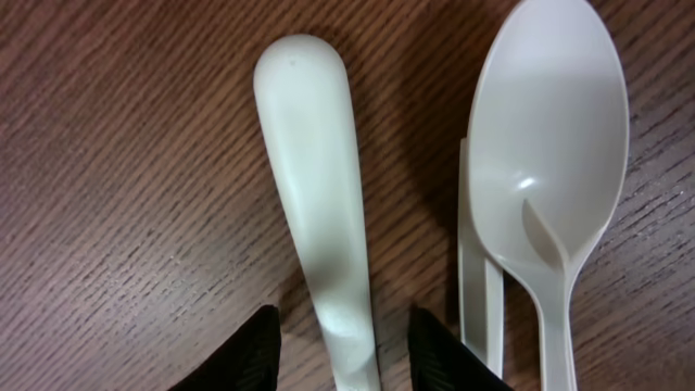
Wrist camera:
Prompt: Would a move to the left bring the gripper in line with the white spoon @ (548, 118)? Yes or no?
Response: no

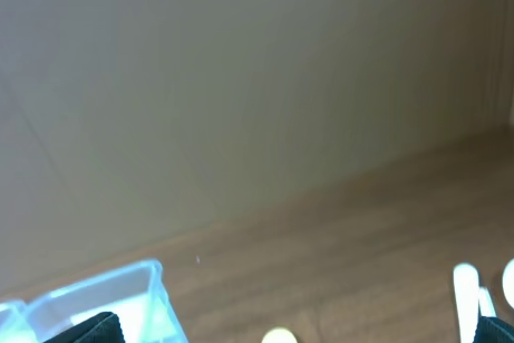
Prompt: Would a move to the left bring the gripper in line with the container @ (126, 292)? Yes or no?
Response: yes

